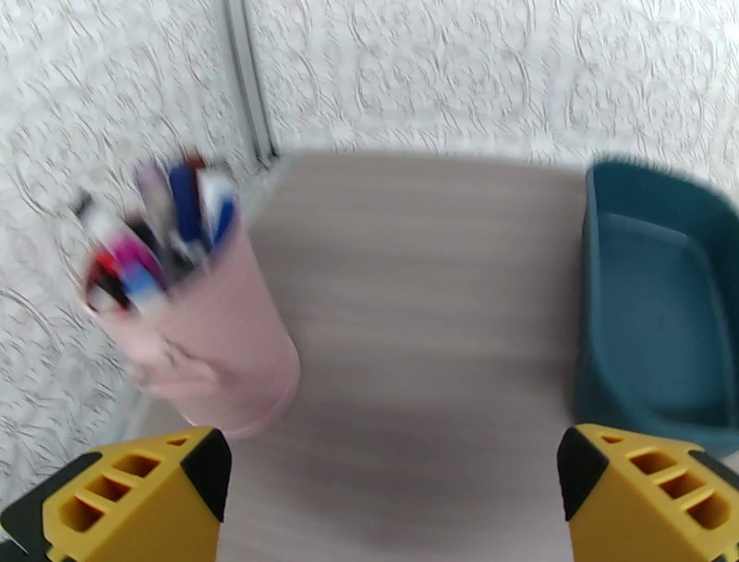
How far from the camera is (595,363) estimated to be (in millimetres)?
155

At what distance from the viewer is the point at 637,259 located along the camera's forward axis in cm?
28.1

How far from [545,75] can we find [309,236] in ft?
0.988

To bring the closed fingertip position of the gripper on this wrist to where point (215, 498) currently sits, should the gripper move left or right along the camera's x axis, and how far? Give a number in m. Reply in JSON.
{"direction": "left", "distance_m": 0.046}

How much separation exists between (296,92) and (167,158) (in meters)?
0.179

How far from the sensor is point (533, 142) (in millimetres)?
412

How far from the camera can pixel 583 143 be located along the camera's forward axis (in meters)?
0.394

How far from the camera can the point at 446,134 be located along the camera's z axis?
0.430 m

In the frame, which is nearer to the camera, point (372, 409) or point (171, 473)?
point (171, 473)

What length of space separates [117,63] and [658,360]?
48.3cm

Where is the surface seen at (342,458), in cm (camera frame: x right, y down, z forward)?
(-2.1, 10.0, 19.5)

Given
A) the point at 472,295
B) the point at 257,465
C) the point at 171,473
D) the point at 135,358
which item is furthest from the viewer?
the point at 472,295

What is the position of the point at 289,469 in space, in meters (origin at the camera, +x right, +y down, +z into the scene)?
(-0.050, 0.107, 0.191)

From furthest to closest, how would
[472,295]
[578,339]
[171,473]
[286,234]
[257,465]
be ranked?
1. [286,234]
2. [472,295]
3. [578,339]
4. [257,465]
5. [171,473]

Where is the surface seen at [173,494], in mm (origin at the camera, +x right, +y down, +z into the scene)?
(-45, 47, 64)

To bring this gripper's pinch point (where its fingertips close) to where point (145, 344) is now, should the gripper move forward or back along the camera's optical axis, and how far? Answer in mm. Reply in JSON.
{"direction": "forward", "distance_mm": 37}

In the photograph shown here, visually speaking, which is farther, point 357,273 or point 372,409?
point 357,273

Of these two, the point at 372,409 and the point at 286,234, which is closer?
the point at 372,409

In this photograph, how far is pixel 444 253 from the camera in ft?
1.004

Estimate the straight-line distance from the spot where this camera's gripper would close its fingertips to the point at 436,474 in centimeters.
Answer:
11.4

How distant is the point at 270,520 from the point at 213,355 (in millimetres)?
97

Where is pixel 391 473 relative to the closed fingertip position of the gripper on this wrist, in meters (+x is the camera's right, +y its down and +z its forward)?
(0.004, 0.057, 0.097)

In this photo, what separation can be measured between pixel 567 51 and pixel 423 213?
0.242m

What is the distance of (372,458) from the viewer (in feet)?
0.638

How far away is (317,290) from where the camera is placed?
0.936 ft

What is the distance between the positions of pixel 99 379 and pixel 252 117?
0.352m

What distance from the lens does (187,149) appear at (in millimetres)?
347
